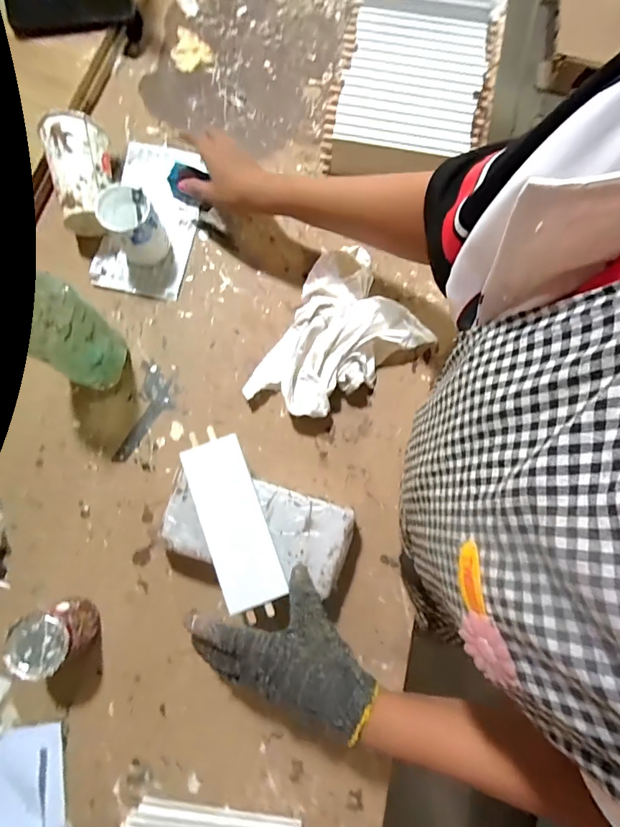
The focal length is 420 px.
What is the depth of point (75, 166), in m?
0.519
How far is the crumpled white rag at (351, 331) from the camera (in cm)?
53.7
